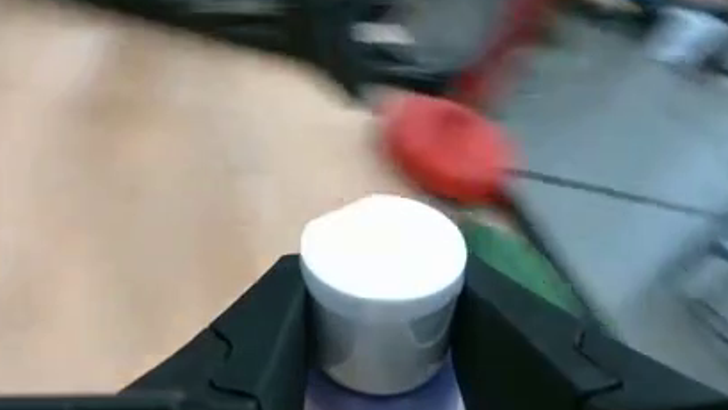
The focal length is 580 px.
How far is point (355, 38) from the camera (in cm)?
37.5
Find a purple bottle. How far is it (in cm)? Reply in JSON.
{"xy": [383, 246], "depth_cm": 9.5}
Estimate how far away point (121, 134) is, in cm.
44.4
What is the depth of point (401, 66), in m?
0.739
